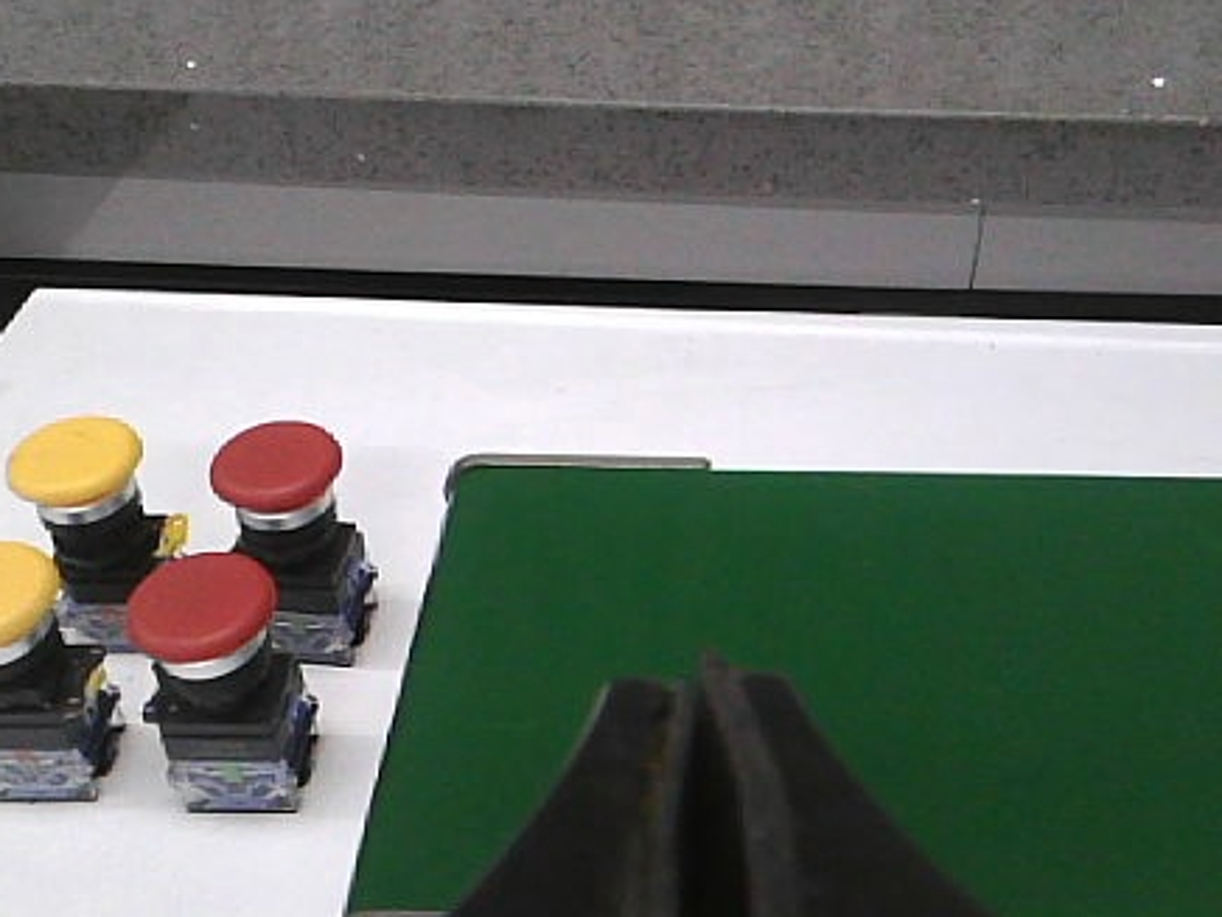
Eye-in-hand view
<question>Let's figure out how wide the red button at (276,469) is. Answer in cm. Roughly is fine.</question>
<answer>Something like 4 centimeters.</answer>
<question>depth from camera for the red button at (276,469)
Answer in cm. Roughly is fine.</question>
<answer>I'd say 40 centimeters.</answer>
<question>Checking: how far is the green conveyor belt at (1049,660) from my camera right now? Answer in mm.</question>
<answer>I'd say 355 millimeters.</answer>
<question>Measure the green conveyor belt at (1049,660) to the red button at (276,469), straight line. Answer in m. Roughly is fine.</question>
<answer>About 0.22 meters, straight-line.</answer>
